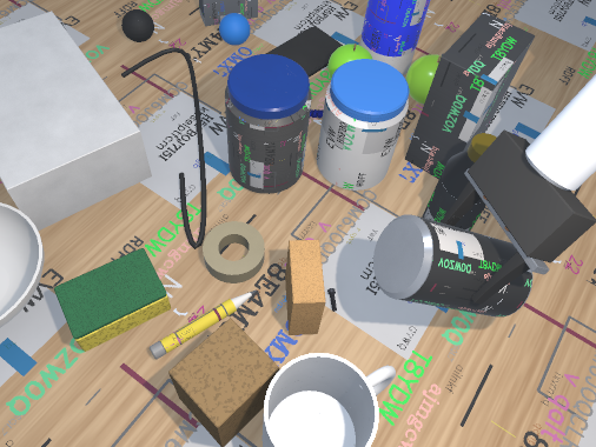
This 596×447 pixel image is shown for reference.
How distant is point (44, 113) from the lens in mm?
569

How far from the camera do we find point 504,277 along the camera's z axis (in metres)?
0.401

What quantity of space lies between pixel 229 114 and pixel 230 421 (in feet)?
0.941

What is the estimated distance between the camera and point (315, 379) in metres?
0.480

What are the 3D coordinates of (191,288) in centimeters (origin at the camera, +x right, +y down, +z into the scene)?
(-10.8, 6.6, 56.1)

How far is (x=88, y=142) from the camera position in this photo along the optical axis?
0.552m

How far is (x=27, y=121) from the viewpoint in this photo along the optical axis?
562 millimetres

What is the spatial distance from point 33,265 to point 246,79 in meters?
0.279

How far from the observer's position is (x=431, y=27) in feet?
2.664

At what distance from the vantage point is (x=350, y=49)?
68.9cm

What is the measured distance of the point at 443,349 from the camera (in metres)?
0.544

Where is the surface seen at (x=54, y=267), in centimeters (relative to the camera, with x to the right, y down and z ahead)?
(-24.8, 4.5, 56.4)

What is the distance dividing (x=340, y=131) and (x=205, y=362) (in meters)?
0.266

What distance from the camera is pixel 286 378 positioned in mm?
448

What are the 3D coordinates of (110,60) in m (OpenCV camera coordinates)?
(-0.252, -0.219, 0.729)
